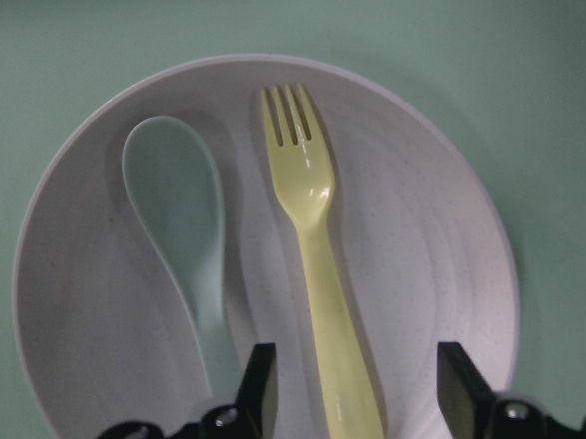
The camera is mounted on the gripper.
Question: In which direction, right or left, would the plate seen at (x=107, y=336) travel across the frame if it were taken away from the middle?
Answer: Left.

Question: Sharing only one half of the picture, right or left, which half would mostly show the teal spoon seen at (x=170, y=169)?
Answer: Left.

